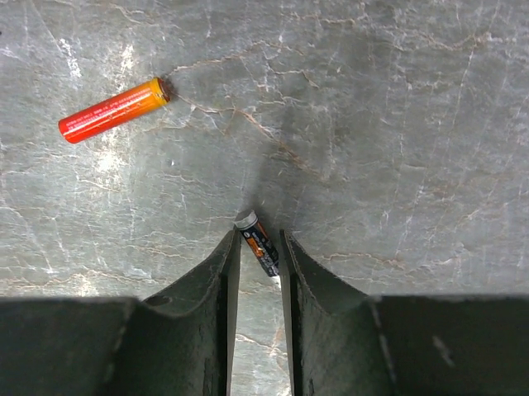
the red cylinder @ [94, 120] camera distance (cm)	12.2
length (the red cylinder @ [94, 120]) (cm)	4.3
